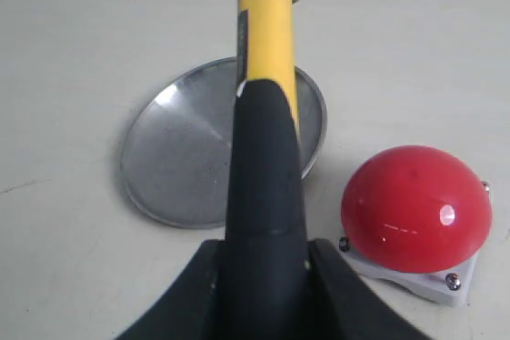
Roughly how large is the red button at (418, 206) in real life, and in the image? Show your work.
Real size ≈ 8.0 cm
Opposite edges: (397, 270), (437, 149)
Apparent size = √((437 − 397)² + (270 − 149)²) = 127 px
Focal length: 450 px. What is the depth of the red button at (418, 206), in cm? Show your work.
Distance = focal length × real size ÷ apparent size = 450 × 8.0 ÷ 127 = 28.3 cm
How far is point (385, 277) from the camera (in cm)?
29.7
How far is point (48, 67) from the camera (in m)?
0.607
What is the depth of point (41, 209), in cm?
44.7
